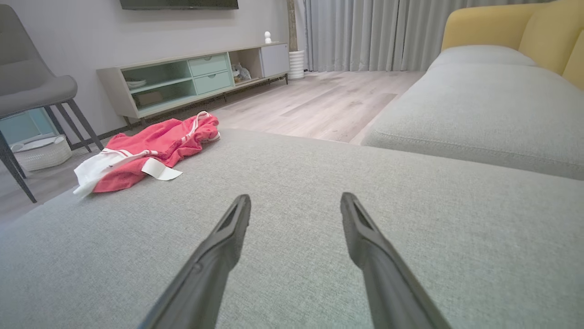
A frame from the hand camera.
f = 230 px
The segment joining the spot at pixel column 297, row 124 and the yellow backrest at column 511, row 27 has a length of 200 cm.
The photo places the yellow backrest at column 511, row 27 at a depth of 176 cm.
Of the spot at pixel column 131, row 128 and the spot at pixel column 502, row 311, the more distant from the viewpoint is the spot at pixel column 131, row 128.
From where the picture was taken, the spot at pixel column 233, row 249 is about 8 cm away.
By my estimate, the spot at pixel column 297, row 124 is 165 cm from the camera.
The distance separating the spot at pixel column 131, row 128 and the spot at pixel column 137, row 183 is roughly 203 cm.
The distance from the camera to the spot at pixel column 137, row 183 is 35 cm.
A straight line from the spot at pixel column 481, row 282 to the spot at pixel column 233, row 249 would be 18 cm long.
